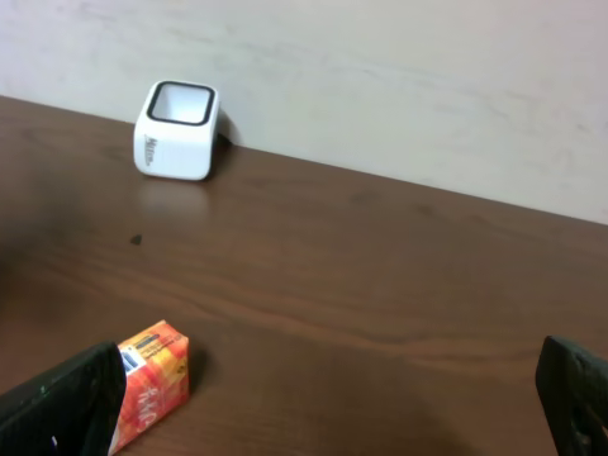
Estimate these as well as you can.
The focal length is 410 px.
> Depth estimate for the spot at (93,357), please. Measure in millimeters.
85
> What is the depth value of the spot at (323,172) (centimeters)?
57.5
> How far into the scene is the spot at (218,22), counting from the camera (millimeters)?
530
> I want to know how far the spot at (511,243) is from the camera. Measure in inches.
19.0
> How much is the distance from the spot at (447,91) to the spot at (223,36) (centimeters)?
30.0
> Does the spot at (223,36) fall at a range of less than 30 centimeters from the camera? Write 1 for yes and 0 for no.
0
